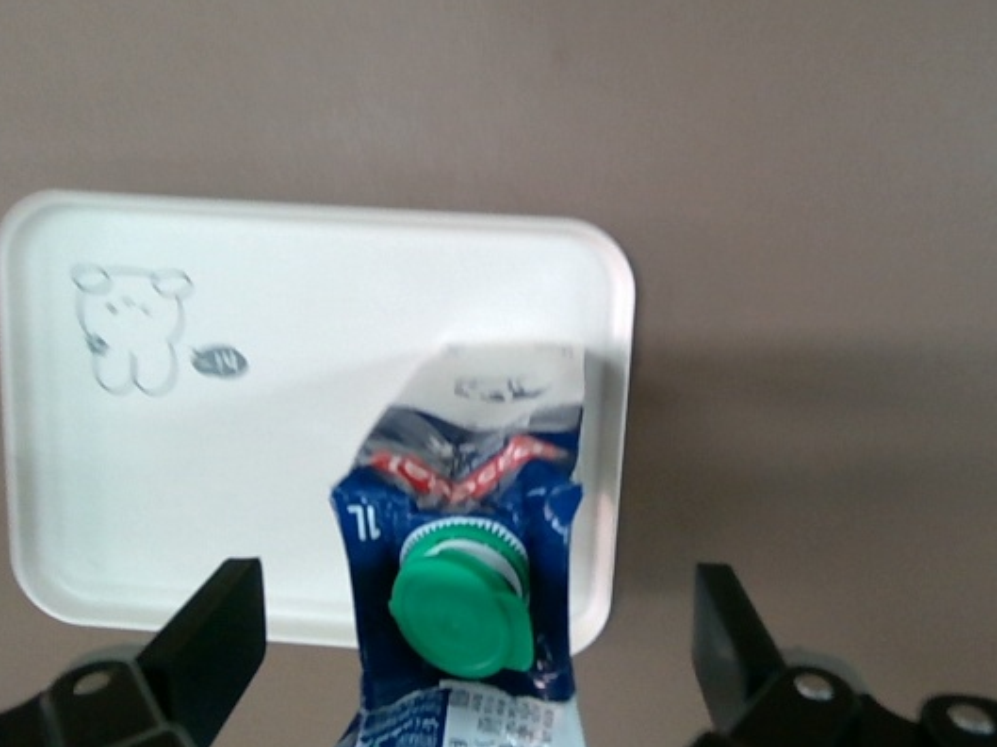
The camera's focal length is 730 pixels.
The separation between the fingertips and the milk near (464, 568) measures 0.2in.
